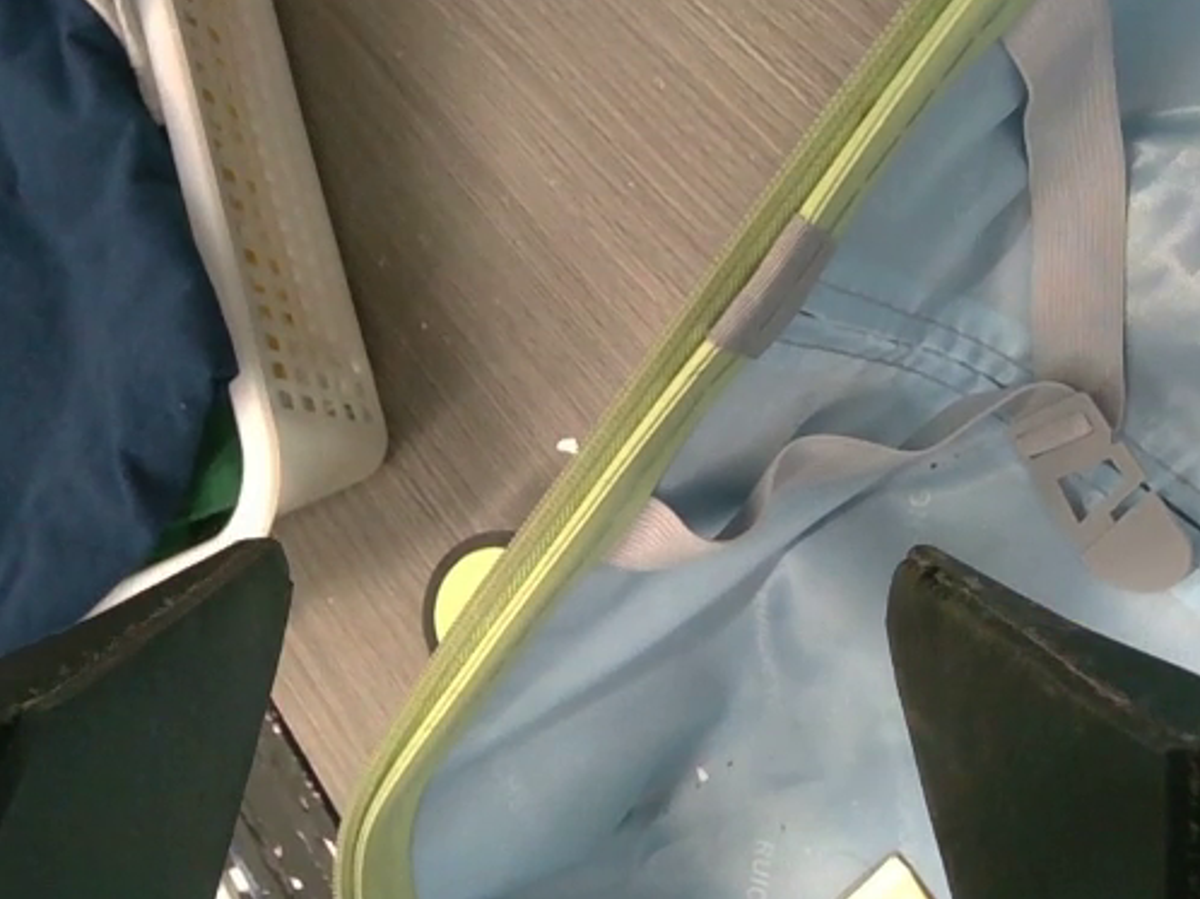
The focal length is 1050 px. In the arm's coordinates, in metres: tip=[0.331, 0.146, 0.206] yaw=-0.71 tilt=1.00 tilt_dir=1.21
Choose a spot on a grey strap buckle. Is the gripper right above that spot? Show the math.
Grey strap buckle: at (1126, 533)
Where the gripper would land: (872, 521)
Offset right in the picture ≈ 0.066 m
Offset up in the picture ≈ -0.002 m
Picture right, in the arm's axes = (cos(yaw), sin(yaw)) = (cos(-0.71), sin(-0.71)) = (0.758, -0.652)
Picture up, in the arm's axes = (-sin(yaw), cos(yaw)) = (0.652, 0.758)
Move = offset right * picture right + offset up * picture up = 0.066 * (0.758, -0.652) + (-0.002) * (0.652, 0.758) = (0.049, -0.045) m
New position = tip + move = (0.331, 0.146) + (0.049, -0.045) = (0.380, 0.101) m
Length of the move = sqrt(0.049^2 + (-0.045)^2) = 0.067 m
Lined up (within 0.02 m)? 0.067 >= 0.02, so no
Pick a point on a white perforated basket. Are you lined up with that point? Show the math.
White perforated basket: at (302, 391)
Where the gripper would land: (872, 521)
Offset right in the picture ≈ -0.187 m
Offset up in the picture ≈ 0.042 m
Picture right, in the arm's axes = (cos(yaw), sin(yaw)) = (cos(-0.71), sin(-0.71)) = (0.758, -0.652)
Picture up, in the arm's axes = (-sin(yaw), cos(yaw)) = (0.652, 0.758)
Move = offset right * picture right + offset up * picture up = -0.187 * (0.758, -0.652) + 0.042 * (0.652, 0.758) = (-0.114, 0.154) m
New position = tip + move = (0.331, 0.146) + (-0.114, 0.154) = (0.217, 0.300) m
Length of the move = sqrt((-0.114)^2 + 0.154^2) = 0.192 m
Lined up (within 0.02 m)? 0.192 >= 0.02, so no
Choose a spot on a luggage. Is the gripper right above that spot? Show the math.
Luggage: at (1196, 198)
Where the gripper would land: (872, 521)
Offset right in the picture ≈ 0.084 m
Offset up in the picture ≈ 0.082 m
Picture right, in the arm's axes = (cos(yaw), sin(yaw)) = (cos(-0.71), sin(-0.71)) = (0.758, -0.652)
Picture up, in the arm's axes = (-sin(yaw), cos(yaw)) = (0.652, 0.758)
Move = offset right * picture right + offset up * picture up = 0.084 * (0.758, -0.652) + 0.082 * (0.652, 0.758) = (0.117, 0.007) m
New position = tip + move = (0.331, 0.146) + (0.117, 0.007) = (0.448, 0.153) m
Length of the move = sqrt(0.117^2 + 0.007^2) = 0.117 m
Lined up (within 0.02 m)? 0.117 >= 0.02, so no
